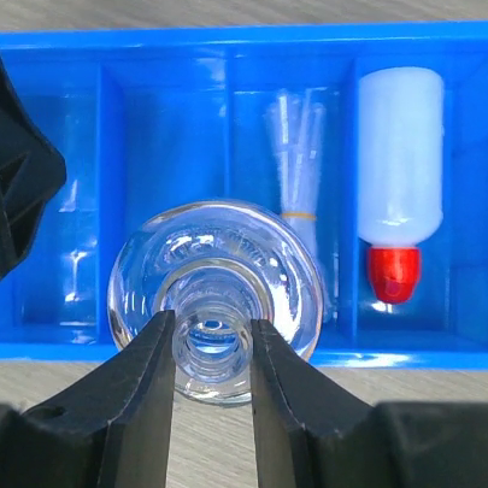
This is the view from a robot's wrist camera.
A lid slides in horizontally and hides the banded pipettes only after hiding the squeeze bottle near (400, 151). From which side of the image does it enter: left or right?
A. right B. left
A
To narrow the gap between the squeeze bottle near (400, 151) and the banded pipettes by nudging only the banded pipettes, which side of the banded pipettes do you touch, left or right, in the camera's view?
A. left B. right
A
